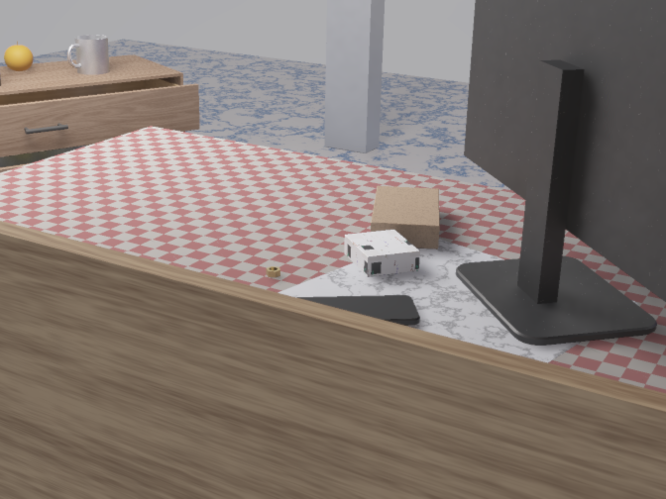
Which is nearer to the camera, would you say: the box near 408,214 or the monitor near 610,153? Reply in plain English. Weighing the box near 408,214 against the monitor near 610,153 for camera distance, the nearer is the monitor.
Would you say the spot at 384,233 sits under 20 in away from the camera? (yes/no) no
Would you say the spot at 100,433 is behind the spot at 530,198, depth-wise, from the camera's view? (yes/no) no
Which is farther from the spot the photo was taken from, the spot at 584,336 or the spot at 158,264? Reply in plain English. Between the spot at 584,336 and the spot at 158,264, the greater distance from the camera belongs to the spot at 584,336.
